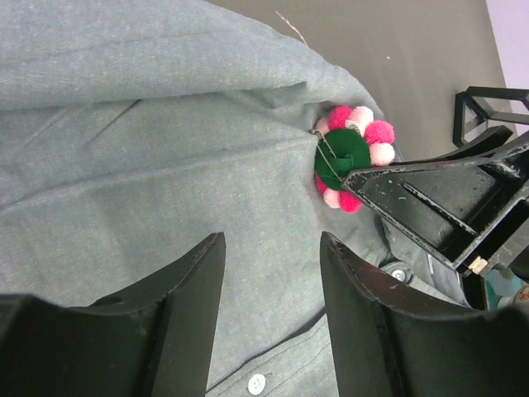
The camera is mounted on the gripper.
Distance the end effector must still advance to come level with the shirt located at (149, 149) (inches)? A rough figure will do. Close to 2 in.
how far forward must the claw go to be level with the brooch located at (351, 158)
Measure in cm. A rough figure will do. 7 cm ahead.
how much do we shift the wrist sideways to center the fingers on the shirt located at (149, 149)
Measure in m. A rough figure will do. About 0.06 m left, I think.
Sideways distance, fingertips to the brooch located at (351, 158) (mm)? Maybe 52 mm right.
